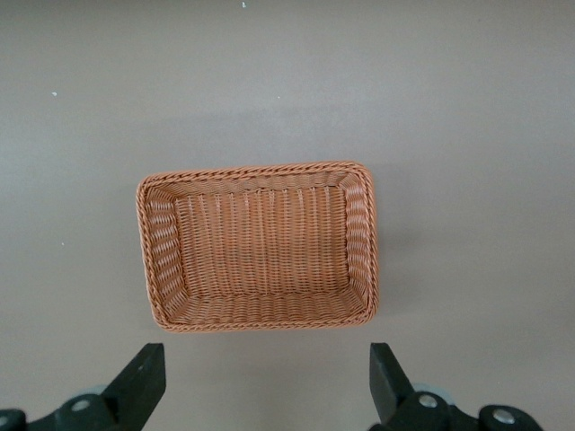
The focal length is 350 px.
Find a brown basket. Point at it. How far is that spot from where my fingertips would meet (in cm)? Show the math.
Where the fingertips would meet: pixel (268, 350), depth ≈ 16.4 cm
Brown basket: pixel (260, 247), depth ≈ 56.4 cm
Forward = object depth - fingertip depth = 56.4 - 16.4 = 40.0 cm
Right of the fingertips ≈ -3.7 cm
Down from the fingertips ≈ -1.7 cm
Total distance = sqrt(forward^2 + right^2 + down^2) = sqrt(40.0^2 + (-3.7)^2 + (-1.7)^2) = 40.2 cm
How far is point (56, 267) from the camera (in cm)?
59.2
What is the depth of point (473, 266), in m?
0.560
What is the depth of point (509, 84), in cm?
52.0
